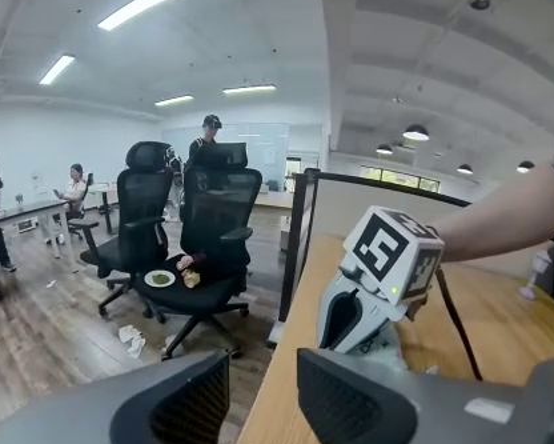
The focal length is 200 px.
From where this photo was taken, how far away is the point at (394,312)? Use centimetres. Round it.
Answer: 19
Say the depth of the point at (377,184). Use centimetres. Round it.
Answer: 79
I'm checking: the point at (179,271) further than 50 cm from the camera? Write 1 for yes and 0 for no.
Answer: 1
